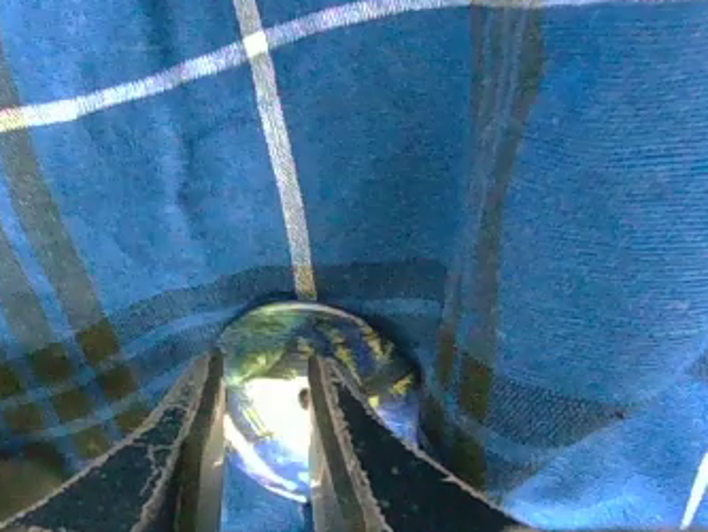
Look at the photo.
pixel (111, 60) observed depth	4.6 in
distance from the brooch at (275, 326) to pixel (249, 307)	0.2 in
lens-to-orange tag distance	no orange tag in view
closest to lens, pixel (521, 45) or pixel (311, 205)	pixel (521, 45)
